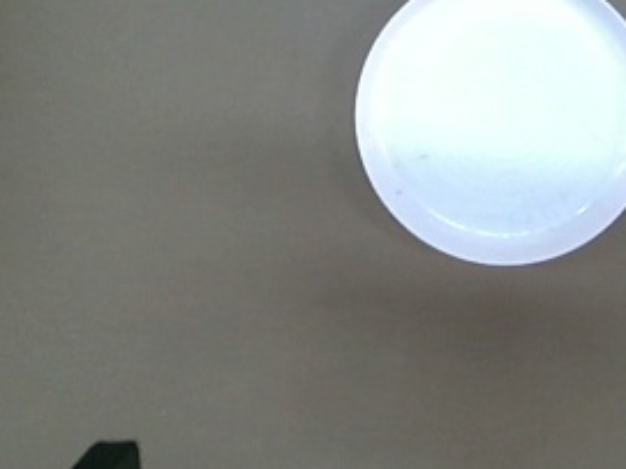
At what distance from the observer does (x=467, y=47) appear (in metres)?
0.537

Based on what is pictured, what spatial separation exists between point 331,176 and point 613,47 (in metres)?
0.195

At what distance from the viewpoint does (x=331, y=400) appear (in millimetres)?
617

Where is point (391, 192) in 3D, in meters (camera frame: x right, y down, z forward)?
(0.050, -0.026, 0.563)

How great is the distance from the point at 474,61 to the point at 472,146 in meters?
0.054

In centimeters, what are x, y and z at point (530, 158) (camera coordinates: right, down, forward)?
(13.6, -4.7, 54.8)

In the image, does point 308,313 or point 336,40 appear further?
point 308,313

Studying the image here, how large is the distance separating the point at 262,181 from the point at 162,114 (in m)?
0.076

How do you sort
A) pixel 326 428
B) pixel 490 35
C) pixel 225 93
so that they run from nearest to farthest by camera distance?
pixel 490 35
pixel 225 93
pixel 326 428

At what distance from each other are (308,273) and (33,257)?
0.182 m

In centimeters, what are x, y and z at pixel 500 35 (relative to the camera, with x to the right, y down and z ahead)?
(11.4, -12.2, 53.1)

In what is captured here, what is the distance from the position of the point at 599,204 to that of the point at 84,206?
0.332 meters

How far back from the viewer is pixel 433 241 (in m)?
0.563

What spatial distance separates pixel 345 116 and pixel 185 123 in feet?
0.335

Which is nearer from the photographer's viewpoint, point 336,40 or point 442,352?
point 336,40

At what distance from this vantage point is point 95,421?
25.64 inches

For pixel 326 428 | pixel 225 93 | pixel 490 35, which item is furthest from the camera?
pixel 326 428

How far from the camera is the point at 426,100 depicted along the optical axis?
55.1 cm

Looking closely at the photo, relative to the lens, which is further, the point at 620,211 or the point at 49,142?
the point at 49,142

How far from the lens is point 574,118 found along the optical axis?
53.7 centimetres

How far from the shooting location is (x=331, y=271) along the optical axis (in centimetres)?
59.5

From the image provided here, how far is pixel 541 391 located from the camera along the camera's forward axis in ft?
1.934

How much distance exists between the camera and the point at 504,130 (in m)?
0.547
